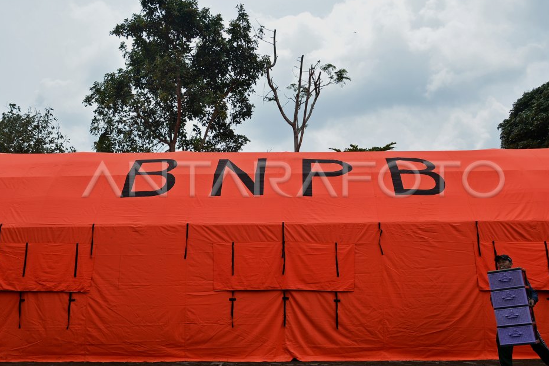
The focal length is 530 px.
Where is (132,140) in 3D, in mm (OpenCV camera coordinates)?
(-7586, -2277, 28551)

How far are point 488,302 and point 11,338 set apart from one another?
943 cm

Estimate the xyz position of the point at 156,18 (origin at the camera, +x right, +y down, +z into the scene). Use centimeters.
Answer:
(-624, -873, 2832)

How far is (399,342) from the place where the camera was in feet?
33.7

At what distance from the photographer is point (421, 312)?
10329mm

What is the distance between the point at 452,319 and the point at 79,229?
7.72 meters

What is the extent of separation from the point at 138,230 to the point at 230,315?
8.43 feet

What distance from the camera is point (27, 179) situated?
1221cm

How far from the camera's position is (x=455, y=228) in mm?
10642

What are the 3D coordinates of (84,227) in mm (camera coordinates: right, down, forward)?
(-3908, 914, 11065)

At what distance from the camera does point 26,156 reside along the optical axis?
13.2m

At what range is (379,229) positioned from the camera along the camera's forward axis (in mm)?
10719

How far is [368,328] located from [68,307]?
5.95 metres

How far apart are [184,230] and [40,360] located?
3.72 m

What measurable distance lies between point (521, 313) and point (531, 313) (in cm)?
20

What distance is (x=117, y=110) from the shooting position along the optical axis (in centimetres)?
2847

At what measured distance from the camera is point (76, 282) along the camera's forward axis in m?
10.8

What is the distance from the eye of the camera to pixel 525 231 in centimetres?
1059
